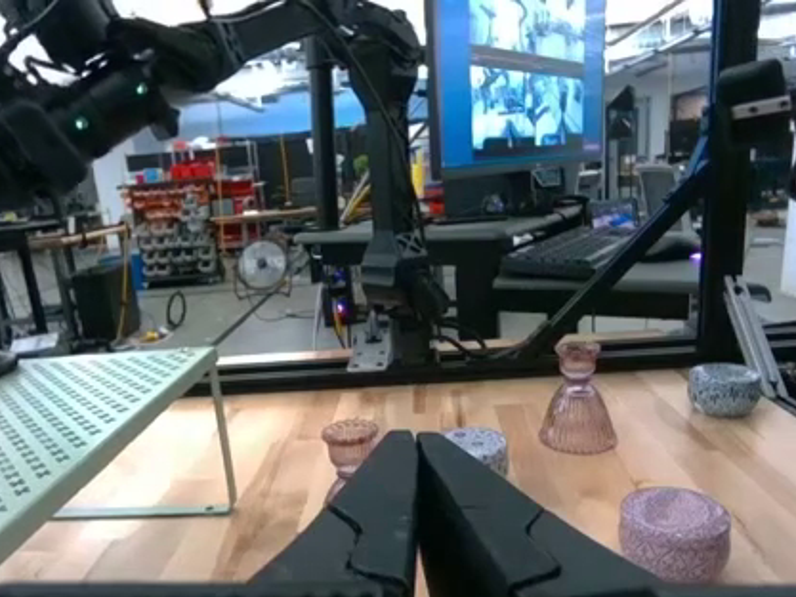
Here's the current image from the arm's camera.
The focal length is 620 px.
Give the lateral move that would center the gripper on the lilac puck at (672, 521).
A. 0.18 metres right
B. 0.18 metres left
Answer: A. 0.18 metres right
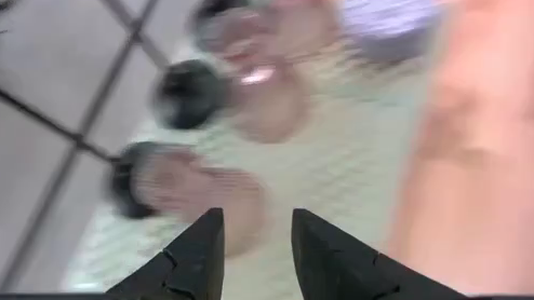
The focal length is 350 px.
Give the lateral move that would center the gripper on the lilac puck.
A. 0.10 metres left
B. 0.10 metres right
Answer: B. 0.10 metres right
